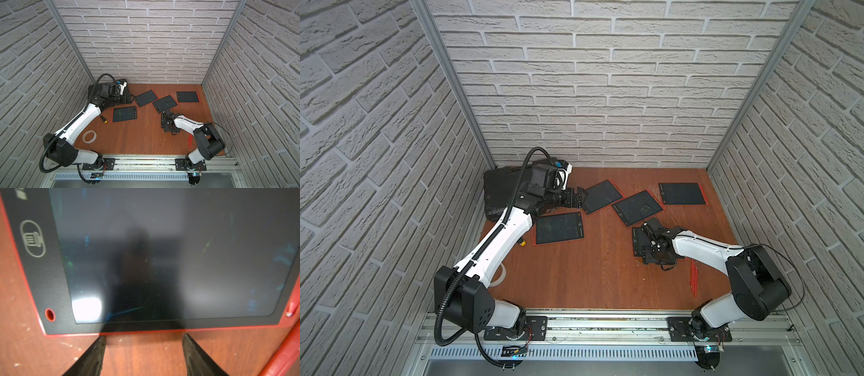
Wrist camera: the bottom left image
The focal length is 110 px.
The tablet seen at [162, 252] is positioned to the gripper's right.
